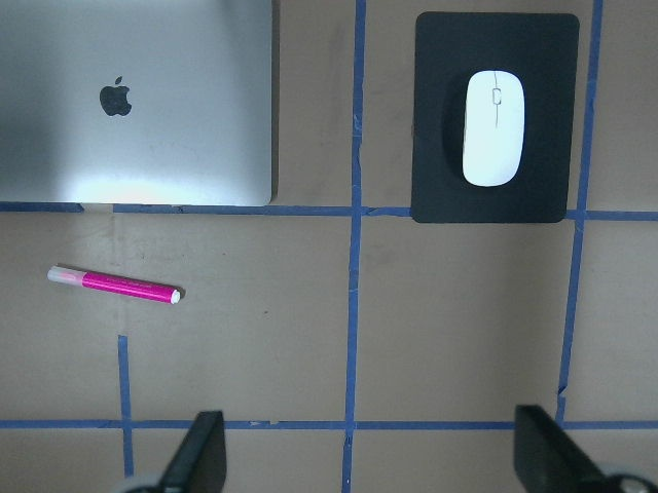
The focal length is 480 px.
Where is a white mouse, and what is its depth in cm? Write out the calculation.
Position in the image: (495, 120)
Edges: (491, 186), (497, 70)
Span in the image = sqrt((497 - 491)^2 + (186 - 70)^2) = 116 px
Physical span: about 11.3 cm
Depth = focal length * physical span / span in the image = 480 * 11.3 / 116 = 46.8 cm
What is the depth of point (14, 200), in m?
0.482
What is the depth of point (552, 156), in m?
0.497
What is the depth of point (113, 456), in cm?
53.5
